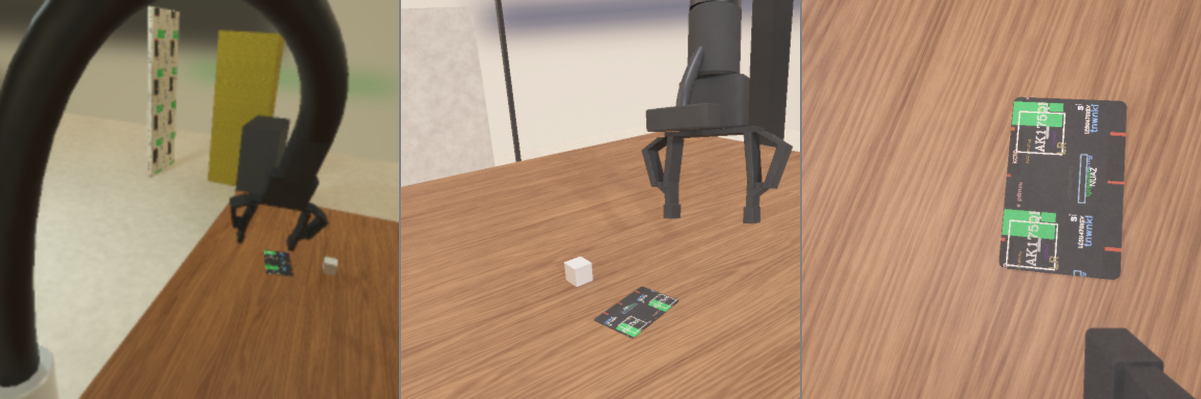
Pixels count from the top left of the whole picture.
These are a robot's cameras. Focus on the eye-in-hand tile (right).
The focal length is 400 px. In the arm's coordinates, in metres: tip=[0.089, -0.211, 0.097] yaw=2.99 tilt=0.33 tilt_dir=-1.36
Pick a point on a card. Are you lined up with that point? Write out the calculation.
Card: pixel (1064, 187)
Where the gripper would land: (956, 340)
Error right in the picture ≈ 0.053 m
Error up in the picture ≈ 0.071 m
Picture right, in the arm's axes = (cos(yaw), sin(yaw)) = (cos(2.99), sin(2.99)) = (-0.989, 0.151)
Picture up, in the arm's axes = (-sin(yaw), cos(yaw)) = (-0.151, -0.989)
Move = error right · picture right + error up · picture up = 0.053 · (-0.989, 0.151) + 0.071 · (-0.151, -0.989) = (-0.063, -0.062) m
Target = tip + move = (0.089, -0.211) + (-0.063, -0.062) = (0.026, -0.273) m
Distance to move = √((-0.063)² + (-0.062)²) = 0.088 m
Lined up (within 0.02 m)? 0.088 ≥ 0.02, so no
